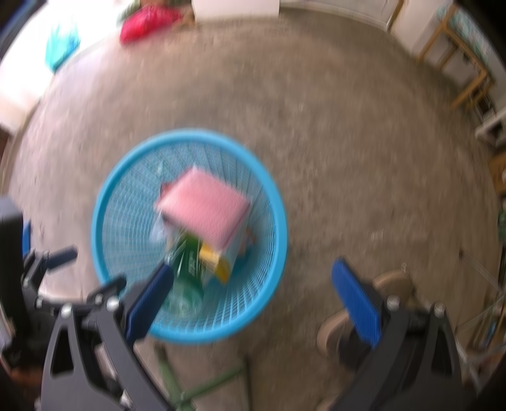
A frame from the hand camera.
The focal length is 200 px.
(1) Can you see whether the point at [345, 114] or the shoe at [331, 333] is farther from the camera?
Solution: point at [345, 114]
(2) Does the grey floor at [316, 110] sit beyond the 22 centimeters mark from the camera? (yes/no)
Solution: Yes
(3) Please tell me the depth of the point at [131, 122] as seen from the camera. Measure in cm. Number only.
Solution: 45.1
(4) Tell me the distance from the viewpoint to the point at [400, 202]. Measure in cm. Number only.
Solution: 41.5
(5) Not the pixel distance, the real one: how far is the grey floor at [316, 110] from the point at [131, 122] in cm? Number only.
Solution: 52.4
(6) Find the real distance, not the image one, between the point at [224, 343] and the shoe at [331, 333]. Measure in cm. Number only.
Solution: 23.4
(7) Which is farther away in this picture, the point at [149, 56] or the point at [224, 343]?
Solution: point at [149, 56]
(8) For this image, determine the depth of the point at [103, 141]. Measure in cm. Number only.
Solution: 44.1
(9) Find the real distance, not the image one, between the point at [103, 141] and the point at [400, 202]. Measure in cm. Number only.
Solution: 87.3
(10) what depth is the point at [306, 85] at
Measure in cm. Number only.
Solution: 47.3
